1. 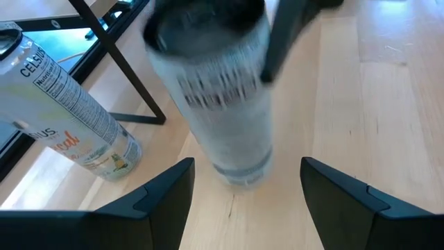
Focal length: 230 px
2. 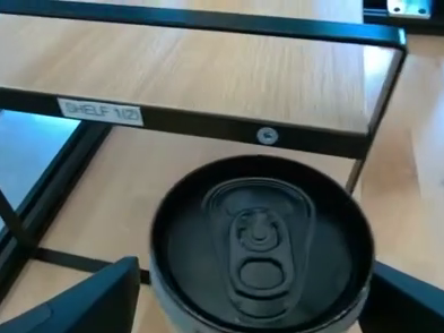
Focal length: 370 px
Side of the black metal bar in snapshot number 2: right.
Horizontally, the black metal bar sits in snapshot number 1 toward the left.
